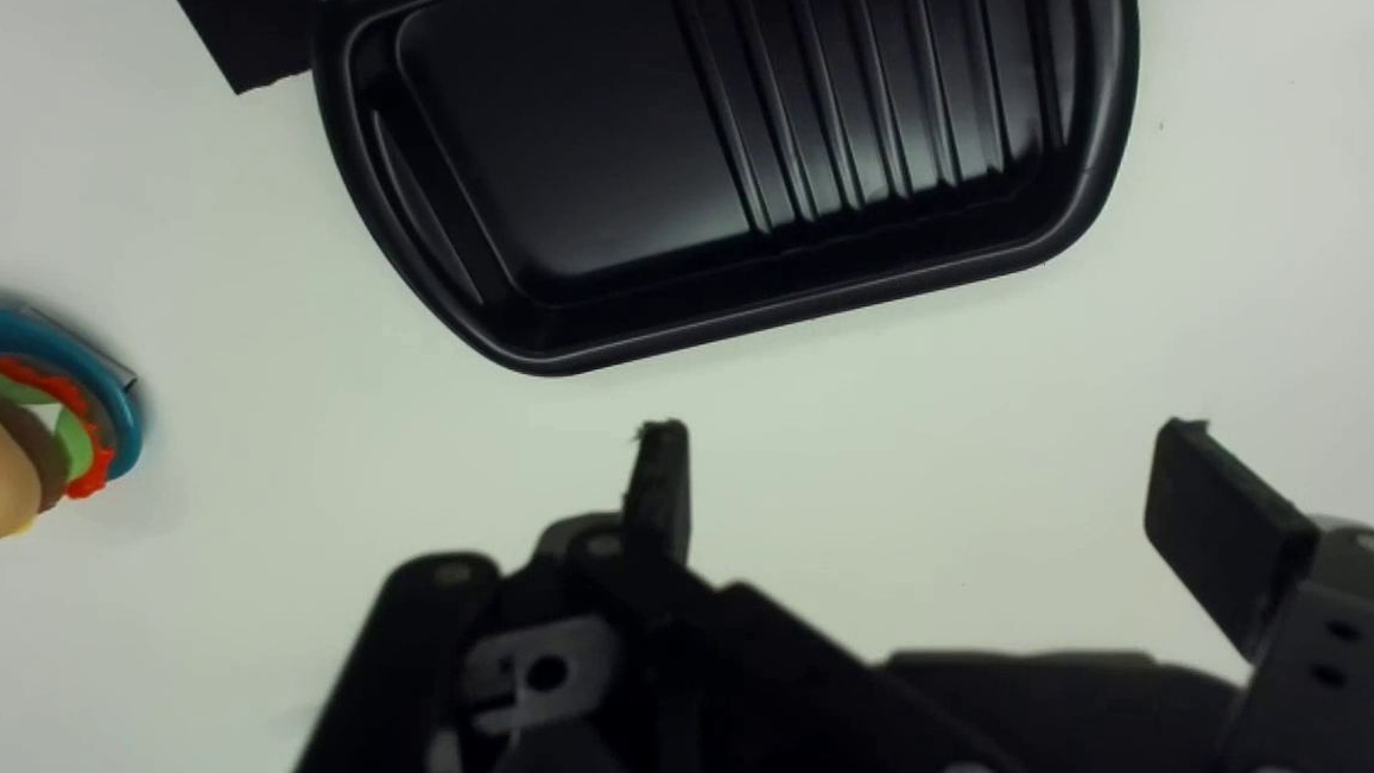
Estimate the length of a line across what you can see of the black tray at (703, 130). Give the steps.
True size ≈ 25.6 cm
Edge pixels: (333, 146), (1122, 146)
Apparent size = 1122 − 333 = 789 px
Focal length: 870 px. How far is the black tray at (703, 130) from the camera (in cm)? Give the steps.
Depth = focal length × true size ÷ apparent size = 870 × 25.6 ÷ 789 = 28.2 cm
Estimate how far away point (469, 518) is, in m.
0.423
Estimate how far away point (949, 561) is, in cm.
41.4
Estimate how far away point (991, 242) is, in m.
0.301
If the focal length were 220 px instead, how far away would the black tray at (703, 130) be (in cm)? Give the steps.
Depth = focal length × true size ÷ apparent size = 220 × 25.6 ÷ 789 = 7.1 cm
